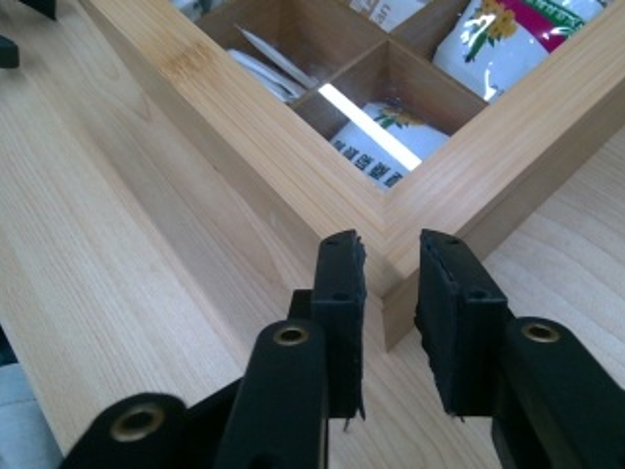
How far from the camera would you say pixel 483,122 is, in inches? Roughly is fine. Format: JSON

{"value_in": 5}

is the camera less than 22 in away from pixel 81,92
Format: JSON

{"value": true}

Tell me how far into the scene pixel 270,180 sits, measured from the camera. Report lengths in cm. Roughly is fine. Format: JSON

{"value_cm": 13}

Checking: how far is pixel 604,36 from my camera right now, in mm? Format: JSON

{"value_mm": 136}

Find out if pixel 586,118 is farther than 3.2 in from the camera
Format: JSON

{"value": true}

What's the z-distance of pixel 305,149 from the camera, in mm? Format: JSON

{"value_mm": 136}

